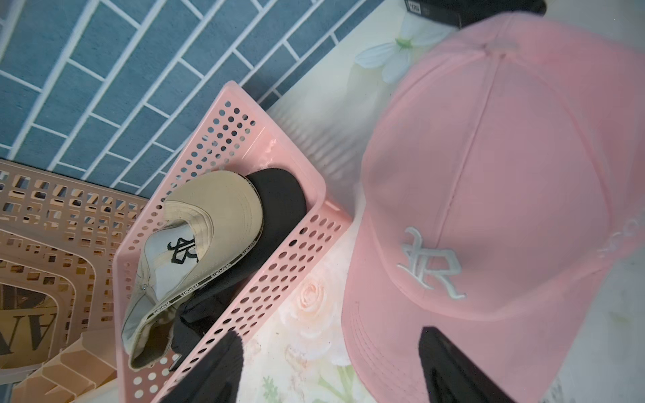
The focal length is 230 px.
the pink baseball cap located at x=488, y=174 observed depth:
4.2 in.
estimated 3D distance, the pink baseball cap located at x=488, y=174 to pixel x=230, y=14:
14.3 in.
pixel x=230, y=14 range from camera:
11.9 in.
viewer distance to pixel x=121, y=376:
10.1 in.
